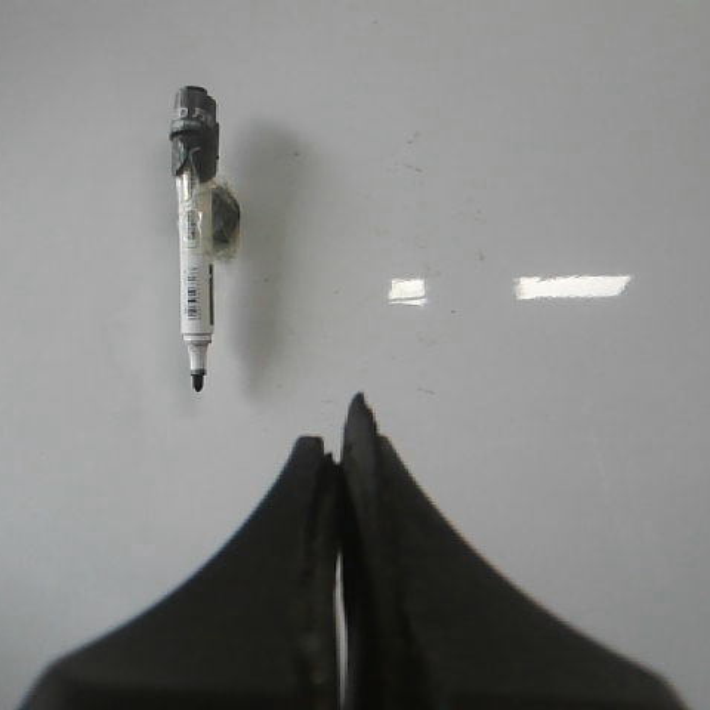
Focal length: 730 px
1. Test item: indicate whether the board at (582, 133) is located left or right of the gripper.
Right.
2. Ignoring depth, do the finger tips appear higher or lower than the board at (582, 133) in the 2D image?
Lower.
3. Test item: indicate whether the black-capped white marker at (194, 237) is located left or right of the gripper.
Left.
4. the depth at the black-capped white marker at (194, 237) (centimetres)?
33.2 cm.
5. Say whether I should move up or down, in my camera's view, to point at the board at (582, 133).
Up.
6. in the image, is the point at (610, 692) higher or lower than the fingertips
Lower.
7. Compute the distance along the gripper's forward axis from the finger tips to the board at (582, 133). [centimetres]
26.7 cm.
